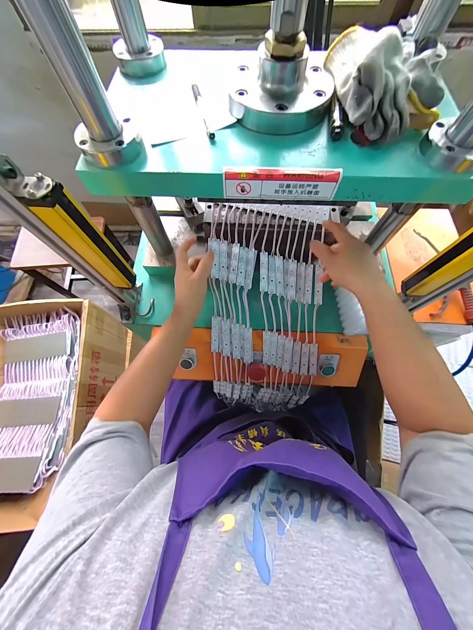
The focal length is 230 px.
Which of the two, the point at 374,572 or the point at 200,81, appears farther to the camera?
the point at 200,81

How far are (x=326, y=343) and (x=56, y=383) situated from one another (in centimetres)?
79.0

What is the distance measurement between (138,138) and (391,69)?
0.319 meters

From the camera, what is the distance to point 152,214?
40.4 centimetres

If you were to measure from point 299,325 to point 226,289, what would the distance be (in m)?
0.161

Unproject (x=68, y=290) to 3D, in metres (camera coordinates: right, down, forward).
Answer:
(-0.839, -0.124, 1.133)

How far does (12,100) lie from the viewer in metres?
0.868

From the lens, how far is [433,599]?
15.9 centimetres

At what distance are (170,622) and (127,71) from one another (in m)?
0.637

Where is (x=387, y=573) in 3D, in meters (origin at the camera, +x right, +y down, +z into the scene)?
(0.120, 0.205, 0.180)

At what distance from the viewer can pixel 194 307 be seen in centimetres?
40.3

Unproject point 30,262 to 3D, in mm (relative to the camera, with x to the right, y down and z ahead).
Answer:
(-819, -209, 903)

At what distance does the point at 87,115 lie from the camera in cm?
25.5

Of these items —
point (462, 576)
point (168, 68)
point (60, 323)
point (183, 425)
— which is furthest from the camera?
point (60, 323)

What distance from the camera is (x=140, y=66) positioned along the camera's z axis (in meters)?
0.357

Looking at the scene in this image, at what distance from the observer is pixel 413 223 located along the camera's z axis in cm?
55.0

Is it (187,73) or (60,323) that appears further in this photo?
(60,323)

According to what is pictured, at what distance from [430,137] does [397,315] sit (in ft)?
0.741

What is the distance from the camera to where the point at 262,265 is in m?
0.443

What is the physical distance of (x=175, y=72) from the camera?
1.264 ft

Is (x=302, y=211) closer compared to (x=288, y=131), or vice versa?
(x=288, y=131)

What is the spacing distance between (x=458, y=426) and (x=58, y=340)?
0.974 m

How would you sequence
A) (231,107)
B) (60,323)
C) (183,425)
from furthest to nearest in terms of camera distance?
(60,323) → (183,425) → (231,107)
